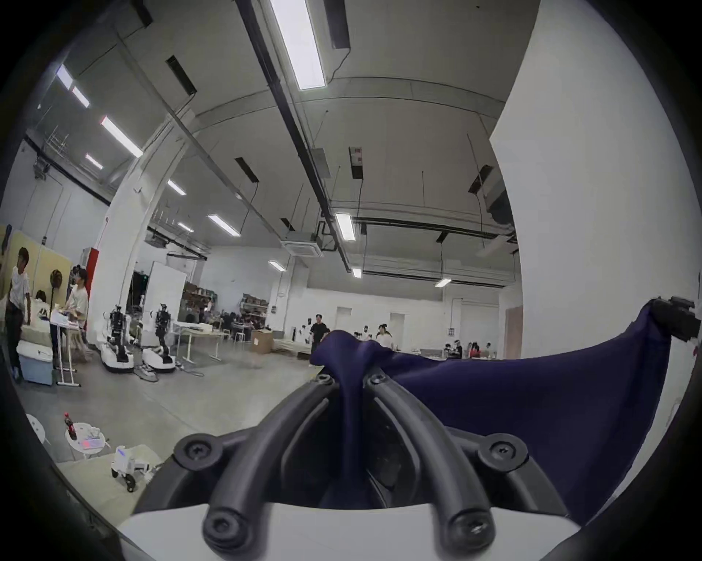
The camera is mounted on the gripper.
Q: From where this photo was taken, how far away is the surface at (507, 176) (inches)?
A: About 45.0 inches from the camera.
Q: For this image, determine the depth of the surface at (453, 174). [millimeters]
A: Approximately 4478 millimeters.
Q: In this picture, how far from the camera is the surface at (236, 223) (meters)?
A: Looks like 8.373 meters.
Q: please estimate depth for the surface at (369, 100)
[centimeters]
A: I'd estimate 294.6 centimeters.
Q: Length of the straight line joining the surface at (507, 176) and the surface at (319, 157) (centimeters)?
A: About 470.2 centimeters.
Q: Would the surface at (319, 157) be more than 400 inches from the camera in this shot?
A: No
